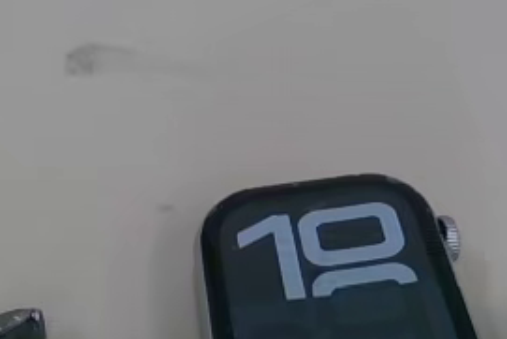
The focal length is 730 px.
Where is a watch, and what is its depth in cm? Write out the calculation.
Pixel: (339, 332)
Edge pixels: (204, 332), (460, 297)
Span in the image = √((460 − 204)² + (332 − 297)²) = 258 px
Physical span ≈ 3.3 cm
Distance = focal length × physical span ÷ span in the image = 730 × 3.3 ÷ 258 = 9.3 cm
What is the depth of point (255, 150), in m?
0.12
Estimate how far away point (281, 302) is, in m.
0.09
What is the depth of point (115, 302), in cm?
10.4
